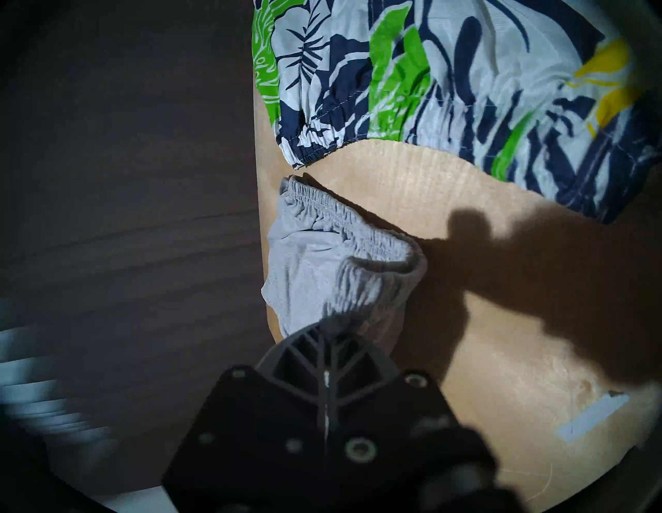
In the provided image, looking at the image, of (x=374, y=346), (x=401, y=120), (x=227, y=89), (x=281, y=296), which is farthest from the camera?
(x=227, y=89)

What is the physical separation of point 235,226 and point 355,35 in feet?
3.356

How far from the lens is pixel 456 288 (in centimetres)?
13.8

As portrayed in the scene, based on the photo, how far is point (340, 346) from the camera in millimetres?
98

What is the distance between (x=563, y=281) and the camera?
8.8cm

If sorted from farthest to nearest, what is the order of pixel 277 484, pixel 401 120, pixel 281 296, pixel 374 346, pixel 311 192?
pixel 281 296, pixel 311 192, pixel 401 120, pixel 374 346, pixel 277 484

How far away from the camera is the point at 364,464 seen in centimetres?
4.6

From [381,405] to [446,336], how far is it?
10.7cm

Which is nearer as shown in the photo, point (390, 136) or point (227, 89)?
point (390, 136)

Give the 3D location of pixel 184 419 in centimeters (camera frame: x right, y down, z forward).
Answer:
(-109.1, 125.4, 171.0)

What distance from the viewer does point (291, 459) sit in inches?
1.89

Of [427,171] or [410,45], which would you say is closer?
[410,45]

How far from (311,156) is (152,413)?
2.118 m

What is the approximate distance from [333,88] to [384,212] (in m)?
0.093

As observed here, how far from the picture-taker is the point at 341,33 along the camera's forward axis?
13.0 centimetres

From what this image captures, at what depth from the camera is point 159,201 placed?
2.832ft

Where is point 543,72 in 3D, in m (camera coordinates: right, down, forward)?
(0.067, -0.057, 0.060)

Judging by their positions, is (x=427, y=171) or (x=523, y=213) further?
(x=427, y=171)

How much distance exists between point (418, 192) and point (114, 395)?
76.54 inches

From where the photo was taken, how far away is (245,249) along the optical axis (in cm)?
114.9

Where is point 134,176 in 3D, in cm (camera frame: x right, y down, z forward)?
(-65.9, -26.7, 77.5)

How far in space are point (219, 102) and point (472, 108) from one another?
0.926 m

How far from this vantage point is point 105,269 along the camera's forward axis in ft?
2.892
